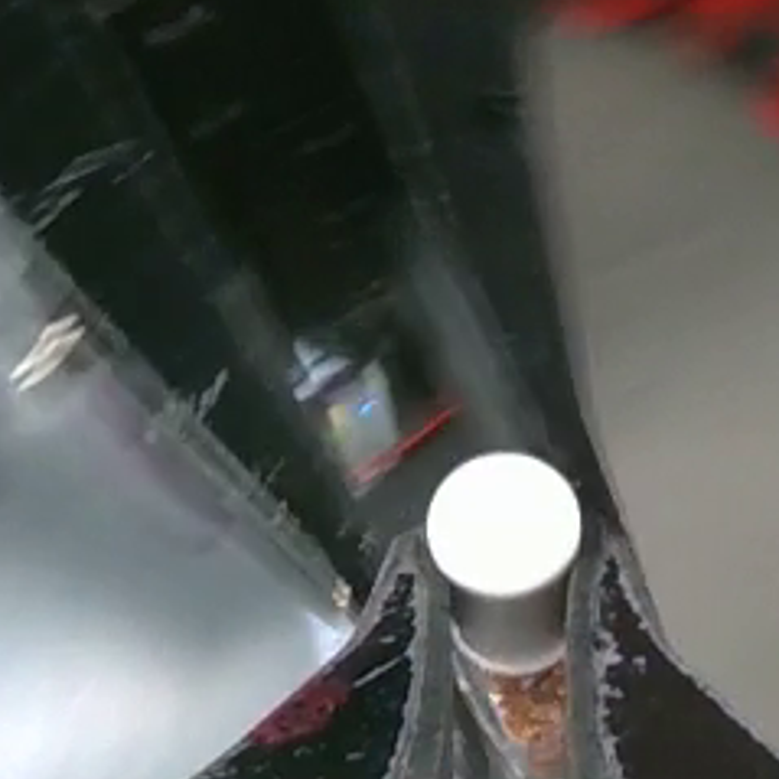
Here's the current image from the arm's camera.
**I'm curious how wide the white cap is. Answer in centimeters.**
1.5 centimeters

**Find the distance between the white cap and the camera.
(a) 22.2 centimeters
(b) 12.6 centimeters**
(b) 12.6 centimeters

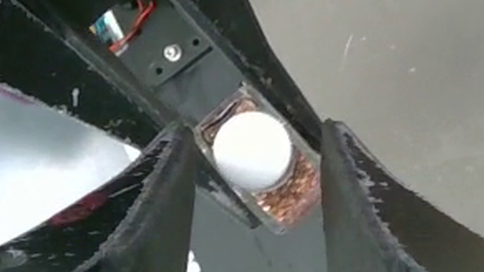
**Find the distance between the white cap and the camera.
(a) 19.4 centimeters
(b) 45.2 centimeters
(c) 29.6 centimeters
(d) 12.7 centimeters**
(d) 12.7 centimeters

